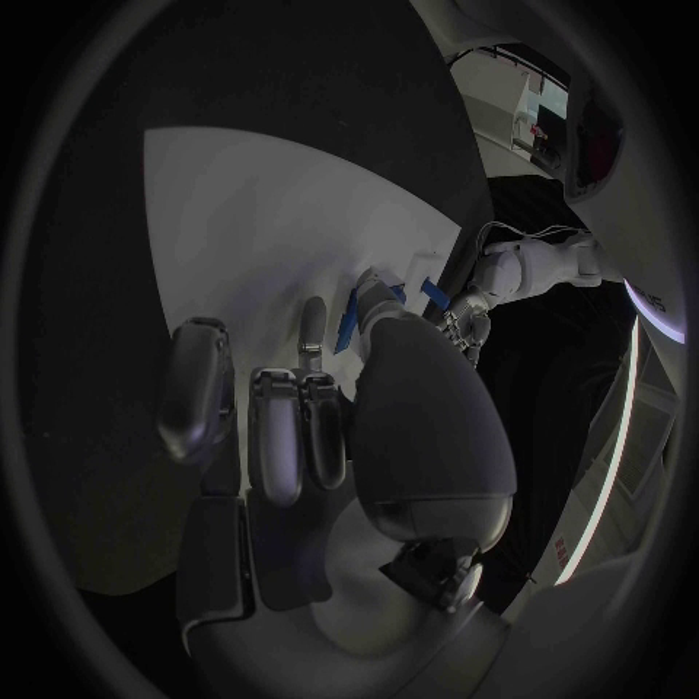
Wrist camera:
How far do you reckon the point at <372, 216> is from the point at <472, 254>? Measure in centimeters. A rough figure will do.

51

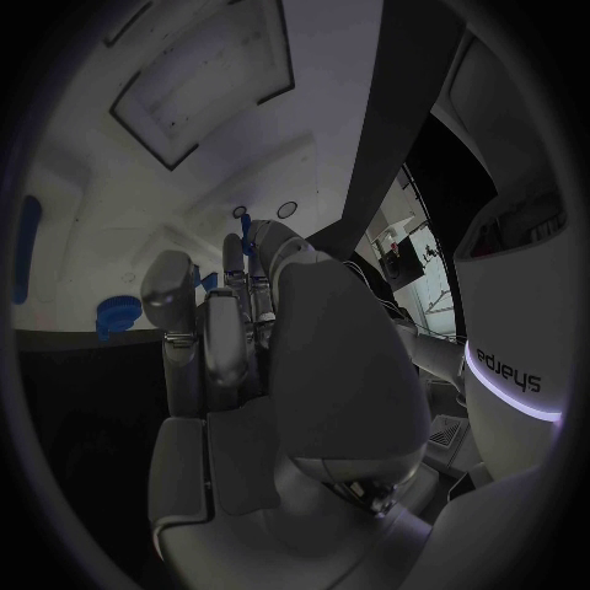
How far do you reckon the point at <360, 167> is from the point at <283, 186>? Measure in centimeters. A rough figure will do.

10

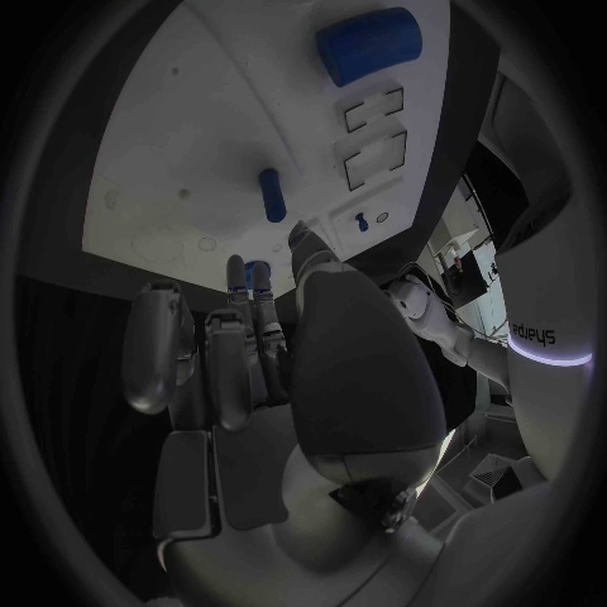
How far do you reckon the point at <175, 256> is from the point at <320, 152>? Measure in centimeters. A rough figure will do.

19

